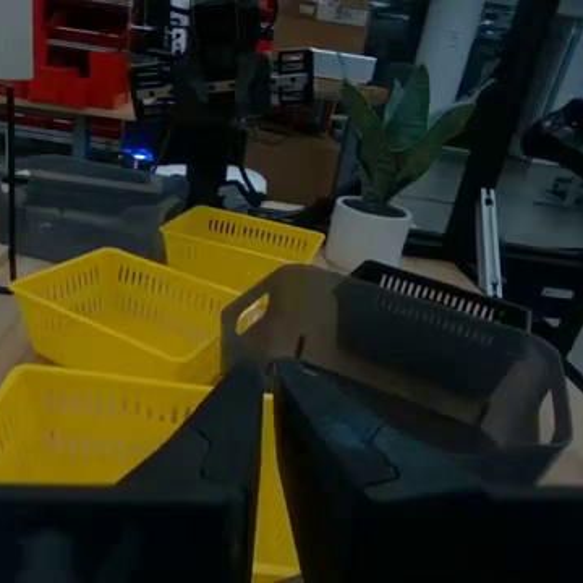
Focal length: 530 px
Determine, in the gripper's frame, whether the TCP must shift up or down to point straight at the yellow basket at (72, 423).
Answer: Down.
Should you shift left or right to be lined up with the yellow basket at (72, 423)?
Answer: Left.
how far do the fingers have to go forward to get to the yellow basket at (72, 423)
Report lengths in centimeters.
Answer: About 15.5 centimeters.
